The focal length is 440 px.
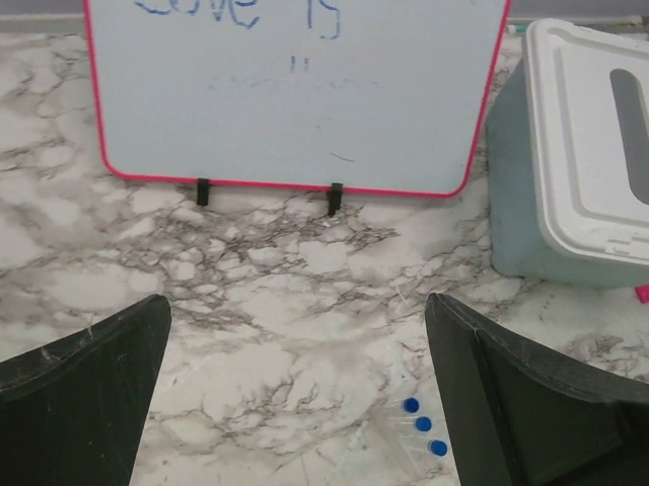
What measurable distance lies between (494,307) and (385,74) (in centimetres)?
29.9

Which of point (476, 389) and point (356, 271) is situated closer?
point (476, 389)

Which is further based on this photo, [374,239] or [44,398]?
[374,239]

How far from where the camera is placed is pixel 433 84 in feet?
1.563

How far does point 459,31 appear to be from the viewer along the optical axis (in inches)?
17.93

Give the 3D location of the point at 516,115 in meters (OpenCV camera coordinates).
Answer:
(0.233, -0.154, 0.533)

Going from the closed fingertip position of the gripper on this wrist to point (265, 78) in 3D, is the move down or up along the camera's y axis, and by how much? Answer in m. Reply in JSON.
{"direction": "up", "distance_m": 0.192}

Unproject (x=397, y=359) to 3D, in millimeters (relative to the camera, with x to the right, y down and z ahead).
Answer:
(80, 130, 487)

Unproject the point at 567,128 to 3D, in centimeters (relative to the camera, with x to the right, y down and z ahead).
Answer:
(24.7, -11.7, 44.6)

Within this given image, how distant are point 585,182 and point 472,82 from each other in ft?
0.519

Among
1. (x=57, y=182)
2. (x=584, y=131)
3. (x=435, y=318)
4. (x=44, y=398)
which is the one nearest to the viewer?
(x=44, y=398)

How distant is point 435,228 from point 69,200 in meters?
0.433

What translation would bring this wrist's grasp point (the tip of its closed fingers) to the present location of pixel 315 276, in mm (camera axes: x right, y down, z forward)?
(-2, 19, 357)

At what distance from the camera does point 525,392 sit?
82mm

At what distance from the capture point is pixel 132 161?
482 millimetres

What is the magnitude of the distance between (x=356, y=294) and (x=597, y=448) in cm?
44.6

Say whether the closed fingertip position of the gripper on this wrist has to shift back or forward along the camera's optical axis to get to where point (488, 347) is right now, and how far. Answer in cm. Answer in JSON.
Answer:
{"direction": "back", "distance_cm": 5.0}

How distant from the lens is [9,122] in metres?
0.513

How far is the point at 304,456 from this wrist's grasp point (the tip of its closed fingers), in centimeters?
34.7

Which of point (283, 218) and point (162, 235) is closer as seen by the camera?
point (162, 235)

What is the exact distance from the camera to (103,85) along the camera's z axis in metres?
0.446

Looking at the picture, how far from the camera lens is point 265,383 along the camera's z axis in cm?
45.5

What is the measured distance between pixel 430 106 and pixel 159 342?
0.429 m

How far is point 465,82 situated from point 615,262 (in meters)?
0.236

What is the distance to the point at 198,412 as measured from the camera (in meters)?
0.435

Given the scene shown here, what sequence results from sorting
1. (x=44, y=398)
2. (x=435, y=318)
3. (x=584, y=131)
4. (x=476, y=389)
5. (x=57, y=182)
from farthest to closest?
(x=57, y=182) → (x=584, y=131) → (x=435, y=318) → (x=476, y=389) → (x=44, y=398)

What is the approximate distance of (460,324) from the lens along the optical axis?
117 mm
